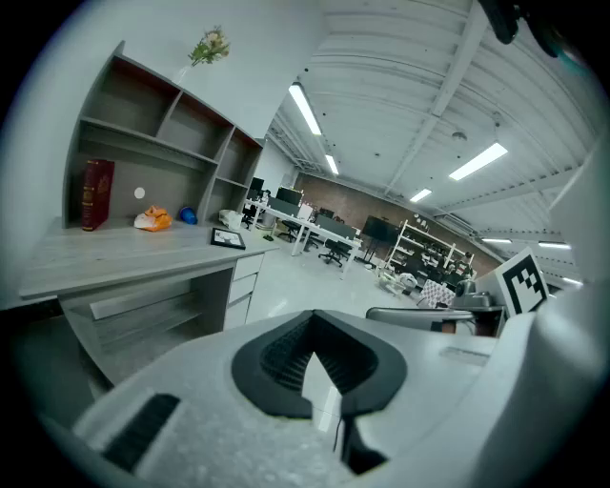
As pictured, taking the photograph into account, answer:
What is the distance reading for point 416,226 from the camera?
447.7 centimetres

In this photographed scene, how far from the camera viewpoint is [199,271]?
0.420 m

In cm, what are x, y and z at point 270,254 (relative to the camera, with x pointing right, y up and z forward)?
(-73.8, -23.1, 265.4)

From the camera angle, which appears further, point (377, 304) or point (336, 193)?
point (336, 193)

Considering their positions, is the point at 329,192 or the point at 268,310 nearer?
the point at 268,310

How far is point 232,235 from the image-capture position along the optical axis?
2.263ft

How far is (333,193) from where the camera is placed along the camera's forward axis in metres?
5.156

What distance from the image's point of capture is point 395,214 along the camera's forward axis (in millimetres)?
4714

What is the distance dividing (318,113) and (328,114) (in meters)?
0.194

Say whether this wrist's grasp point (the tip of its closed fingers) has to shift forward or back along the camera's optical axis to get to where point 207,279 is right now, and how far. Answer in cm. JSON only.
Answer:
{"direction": "forward", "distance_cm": 56.3}

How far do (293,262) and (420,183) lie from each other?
3797 mm

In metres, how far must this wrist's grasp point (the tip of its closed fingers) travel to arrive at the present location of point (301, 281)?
2.056

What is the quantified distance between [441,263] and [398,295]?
270.5cm

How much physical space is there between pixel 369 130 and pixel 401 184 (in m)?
2.222

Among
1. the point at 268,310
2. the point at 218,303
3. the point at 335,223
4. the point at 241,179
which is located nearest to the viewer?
the point at 218,303

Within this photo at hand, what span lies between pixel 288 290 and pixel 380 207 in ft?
15.146

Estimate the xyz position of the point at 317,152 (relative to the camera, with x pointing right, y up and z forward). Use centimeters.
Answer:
(25.7, 272.3, 393.5)

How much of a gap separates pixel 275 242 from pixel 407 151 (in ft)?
11.575

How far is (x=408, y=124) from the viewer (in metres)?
1.593

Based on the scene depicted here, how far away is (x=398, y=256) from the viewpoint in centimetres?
443.0

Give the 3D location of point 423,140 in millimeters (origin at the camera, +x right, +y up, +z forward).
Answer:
(1753, 1557, 1580)

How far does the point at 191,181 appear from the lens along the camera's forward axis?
59.4cm

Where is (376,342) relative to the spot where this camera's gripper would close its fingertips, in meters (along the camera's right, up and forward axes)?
(0.023, 0.007, -0.055)

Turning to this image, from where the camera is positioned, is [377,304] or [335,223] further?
[335,223]

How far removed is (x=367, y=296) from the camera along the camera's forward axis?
7.711 feet

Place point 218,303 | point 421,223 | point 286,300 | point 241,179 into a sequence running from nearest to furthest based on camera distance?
point 218,303 < point 241,179 < point 286,300 < point 421,223

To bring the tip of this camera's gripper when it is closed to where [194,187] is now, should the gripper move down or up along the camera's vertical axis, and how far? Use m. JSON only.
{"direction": "up", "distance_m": 0.347}
